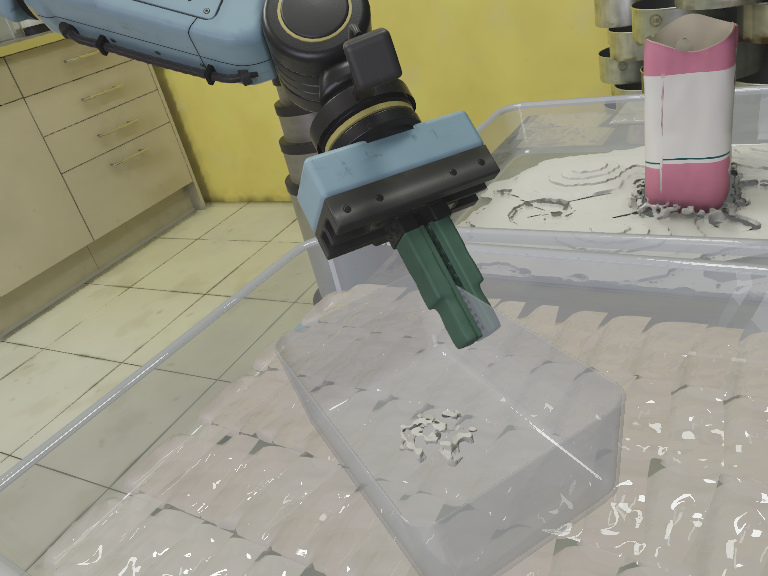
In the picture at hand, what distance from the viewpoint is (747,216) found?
515mm

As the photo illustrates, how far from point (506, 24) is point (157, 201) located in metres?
1.670

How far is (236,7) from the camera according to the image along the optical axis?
1.278 feet

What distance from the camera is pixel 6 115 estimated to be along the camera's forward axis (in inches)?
86.21

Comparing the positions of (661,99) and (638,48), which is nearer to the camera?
(661,99)

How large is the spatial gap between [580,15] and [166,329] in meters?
1.657

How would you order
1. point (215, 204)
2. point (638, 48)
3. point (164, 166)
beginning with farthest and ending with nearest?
1. point (215, 204)
2. point (164, 166)
3. point (638, 48)

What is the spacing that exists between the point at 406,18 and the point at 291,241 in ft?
3.046

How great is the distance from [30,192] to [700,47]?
92.38 inches

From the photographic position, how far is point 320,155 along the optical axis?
0.355 m

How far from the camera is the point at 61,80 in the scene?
2.358 m

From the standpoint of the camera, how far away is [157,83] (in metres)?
2.745

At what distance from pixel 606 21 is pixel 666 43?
1181 mm

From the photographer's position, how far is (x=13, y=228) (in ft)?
7.334

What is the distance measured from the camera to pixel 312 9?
374 millimetres

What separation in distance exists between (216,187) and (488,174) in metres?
2.838

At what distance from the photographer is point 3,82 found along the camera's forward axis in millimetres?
2174

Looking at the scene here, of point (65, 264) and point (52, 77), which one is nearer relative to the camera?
point (52, 77)

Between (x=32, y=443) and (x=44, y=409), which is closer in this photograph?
(x=32, y=443)

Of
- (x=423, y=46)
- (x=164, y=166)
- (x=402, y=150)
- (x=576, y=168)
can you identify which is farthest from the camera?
(x=164, y=166)

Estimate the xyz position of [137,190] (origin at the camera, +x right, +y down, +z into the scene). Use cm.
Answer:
(-106.5, -42.1, 268.8)

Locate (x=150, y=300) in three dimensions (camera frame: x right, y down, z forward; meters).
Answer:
(-0.857, 0.046, 2.284)

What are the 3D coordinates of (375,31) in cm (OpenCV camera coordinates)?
(-0.4, -12.6, 30.5)
